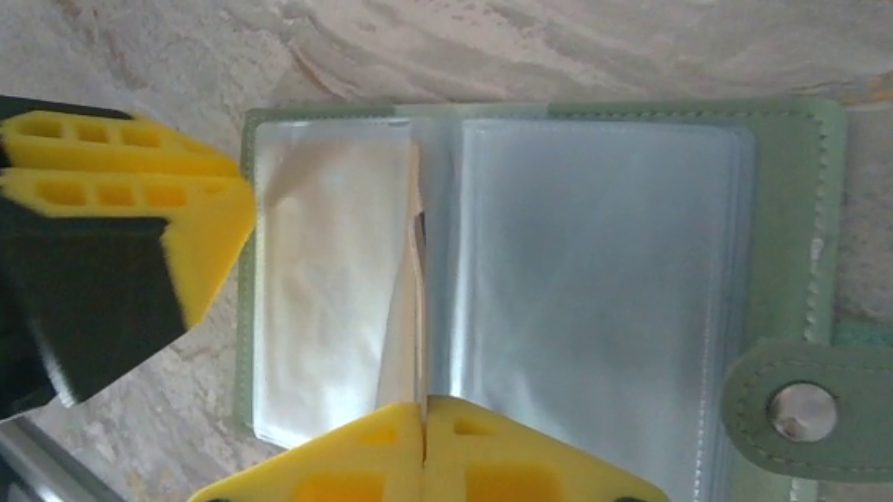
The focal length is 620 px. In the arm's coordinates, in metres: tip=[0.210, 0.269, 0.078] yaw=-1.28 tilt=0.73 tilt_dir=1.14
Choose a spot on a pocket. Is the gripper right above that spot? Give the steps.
Pocket: pixel (589, 277)
Where the gripper would land: (566, 350)
Gap right in the image ~ 0.006 m
Gap up in the image ~ 0.017 m
Image right, in the arm's axes = (cos(yaw), sin(yaw)) = (cos(-1.28), sin(-1.28)) = (0.287, -0.958)
Image up, in the arm's axes = (-sin(yaw), cos(yaw)) = (0.958, 0.287)
Move = gap right * image right + gap up * image up = 0.006 * (0.287, -0.958) + 0.017 * (0.958, 0.287) = (0.018, -0.001) m
New position = tip + move = (0.210, 0.269) + (0.018, -0.001) = (0.228, 0.268) m
Distance to move = sqrt(0.018**2 + (-0.001)**2) = 0.018 m
Lined up (within 0.02 m)? 0.018 < 0.02, so yes
